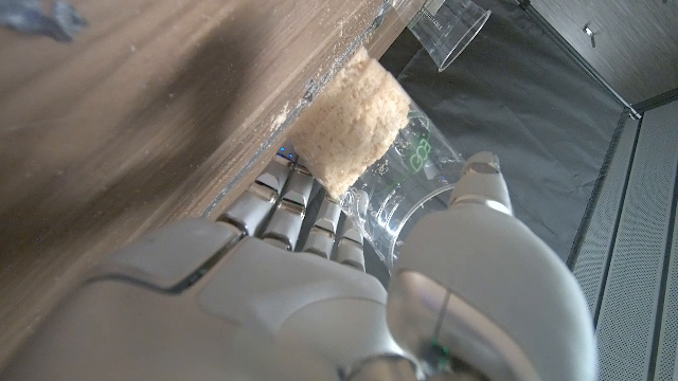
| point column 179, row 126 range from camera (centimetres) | 12.6 |
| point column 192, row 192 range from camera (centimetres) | 18.9 |
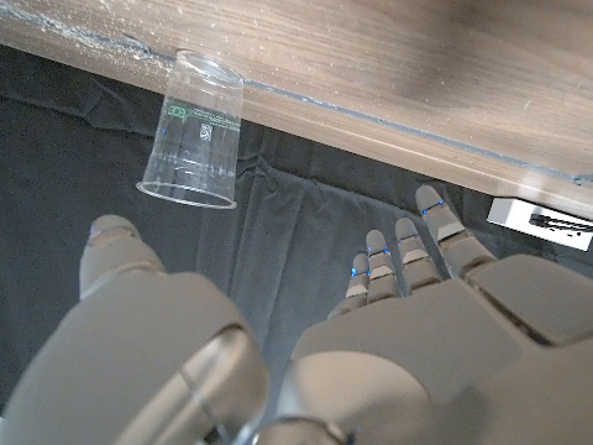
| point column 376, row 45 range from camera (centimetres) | 14.2 |
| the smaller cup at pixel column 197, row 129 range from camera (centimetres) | 26.3 |
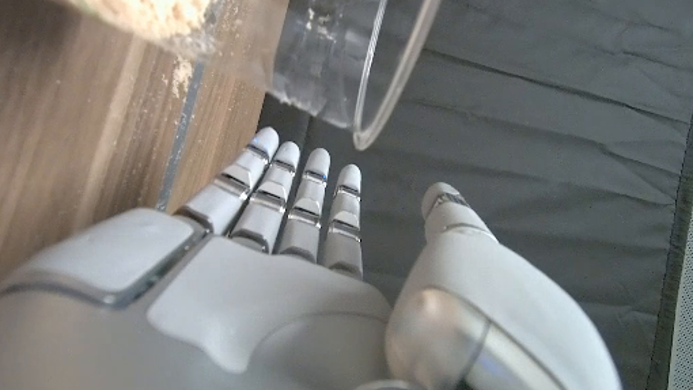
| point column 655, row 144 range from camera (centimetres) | 61.3 |
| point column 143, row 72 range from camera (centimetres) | 17.0 |
